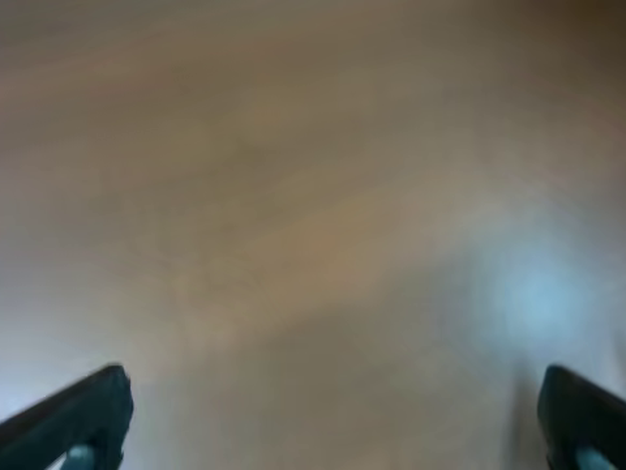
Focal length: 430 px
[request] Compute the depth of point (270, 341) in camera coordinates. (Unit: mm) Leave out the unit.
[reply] 368
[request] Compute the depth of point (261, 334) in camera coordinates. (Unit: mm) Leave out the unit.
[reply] 370
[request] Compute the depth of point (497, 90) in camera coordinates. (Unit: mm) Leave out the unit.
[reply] 512
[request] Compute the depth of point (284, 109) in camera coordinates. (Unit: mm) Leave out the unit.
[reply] 472
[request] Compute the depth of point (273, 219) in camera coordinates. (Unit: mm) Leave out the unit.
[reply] 416
